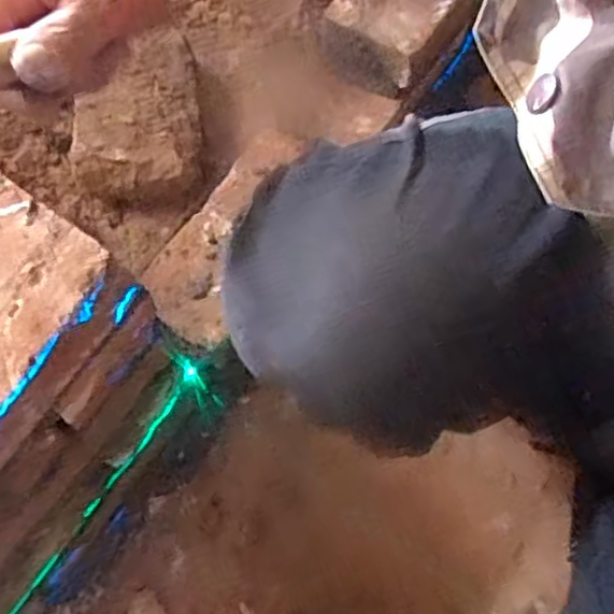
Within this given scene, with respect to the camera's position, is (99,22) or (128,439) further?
(128,439)

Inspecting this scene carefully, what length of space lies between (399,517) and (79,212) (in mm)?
496

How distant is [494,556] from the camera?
69.2 centimetres

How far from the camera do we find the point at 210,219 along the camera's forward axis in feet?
2.32

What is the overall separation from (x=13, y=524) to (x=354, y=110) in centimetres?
53.4

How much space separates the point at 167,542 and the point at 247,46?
634 millimetres

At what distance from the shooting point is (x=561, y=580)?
0.68m

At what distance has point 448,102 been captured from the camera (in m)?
0.89

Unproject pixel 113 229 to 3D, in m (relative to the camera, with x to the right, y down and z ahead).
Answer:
(-0.226, -0.091, 0.818)

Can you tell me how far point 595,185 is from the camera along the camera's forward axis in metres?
0.29

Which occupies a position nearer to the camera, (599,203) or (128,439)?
(599,203)

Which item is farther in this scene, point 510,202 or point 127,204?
point 127,204

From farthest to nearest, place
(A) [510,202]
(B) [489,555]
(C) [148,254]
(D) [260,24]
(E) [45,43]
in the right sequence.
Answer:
(D) [260,24] → (C) [148,254] → (B) [489,555] → (A) [510,202] → (E) [45,43]

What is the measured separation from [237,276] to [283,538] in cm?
41.4

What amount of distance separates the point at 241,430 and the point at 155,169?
30.0cm

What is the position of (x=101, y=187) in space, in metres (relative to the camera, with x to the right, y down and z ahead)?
(-0.226, -0.132, 0.770)

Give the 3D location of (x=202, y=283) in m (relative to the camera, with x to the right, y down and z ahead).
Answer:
(-0.102, -0.023, 0.689)

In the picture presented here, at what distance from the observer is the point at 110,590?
667 mm

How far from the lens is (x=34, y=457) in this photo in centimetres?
43.5

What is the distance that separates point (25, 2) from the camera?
309 millimetres

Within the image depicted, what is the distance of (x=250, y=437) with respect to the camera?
709 millimetres

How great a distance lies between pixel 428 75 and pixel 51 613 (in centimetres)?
67.3

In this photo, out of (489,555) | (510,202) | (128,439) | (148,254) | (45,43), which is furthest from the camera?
(148,254)
